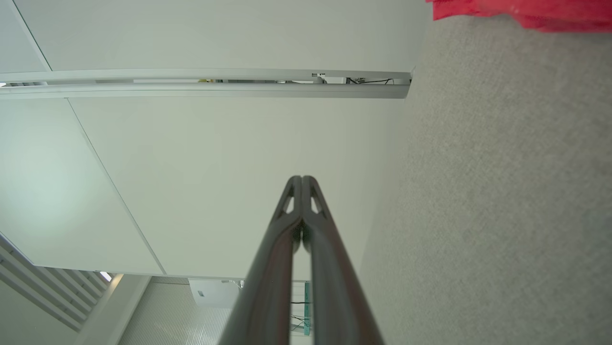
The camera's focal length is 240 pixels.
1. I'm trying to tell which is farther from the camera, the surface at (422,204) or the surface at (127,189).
surface at (127,189)
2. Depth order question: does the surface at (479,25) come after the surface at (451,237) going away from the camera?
No.
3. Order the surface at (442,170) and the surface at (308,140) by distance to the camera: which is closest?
surface at (442,170)
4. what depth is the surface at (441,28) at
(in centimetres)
25.2
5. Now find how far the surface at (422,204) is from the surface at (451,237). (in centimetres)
6.2
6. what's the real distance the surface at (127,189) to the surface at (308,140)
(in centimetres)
71.0
